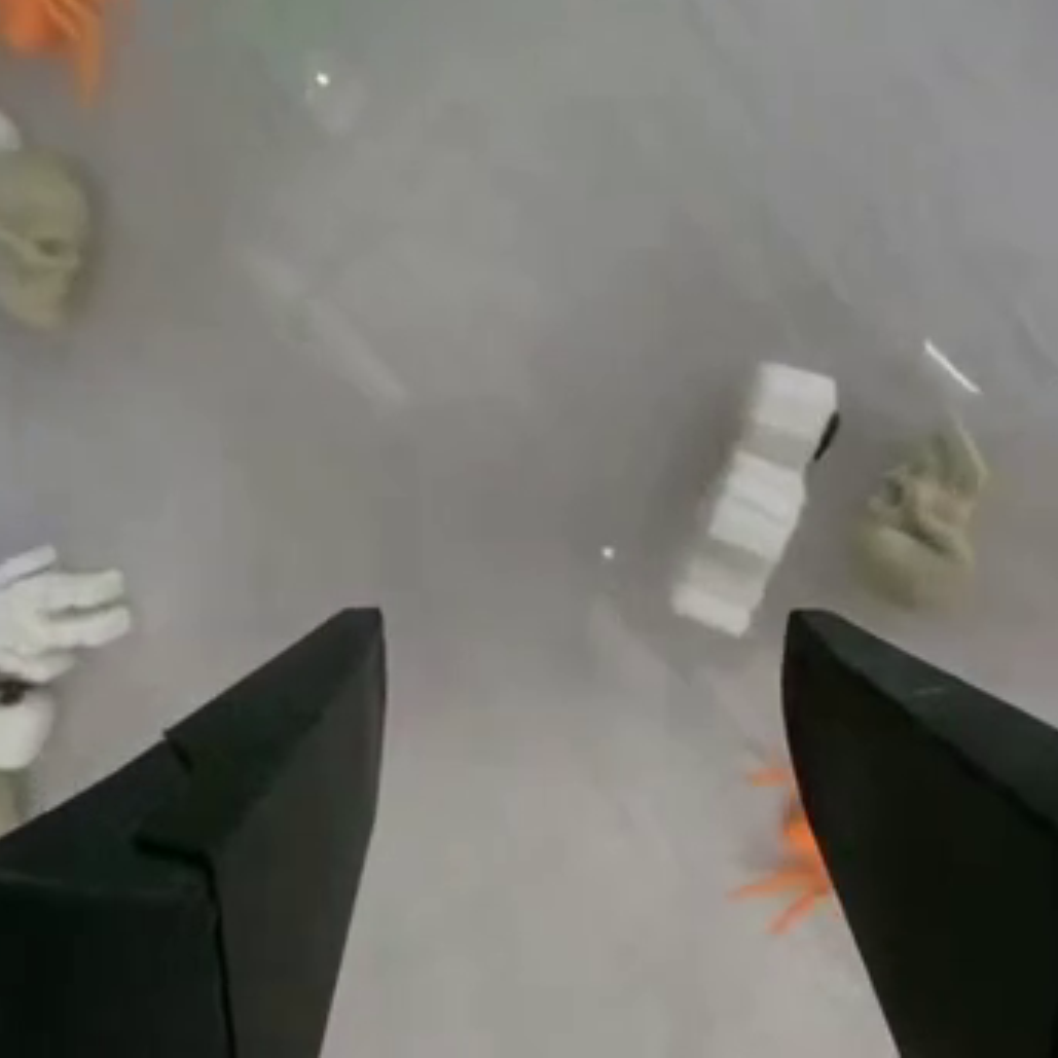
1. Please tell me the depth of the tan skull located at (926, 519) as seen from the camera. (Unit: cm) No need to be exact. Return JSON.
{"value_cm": 13}
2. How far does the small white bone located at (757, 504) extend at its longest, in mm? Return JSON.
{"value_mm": 38}
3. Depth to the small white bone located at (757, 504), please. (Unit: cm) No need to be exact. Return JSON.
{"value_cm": 14}
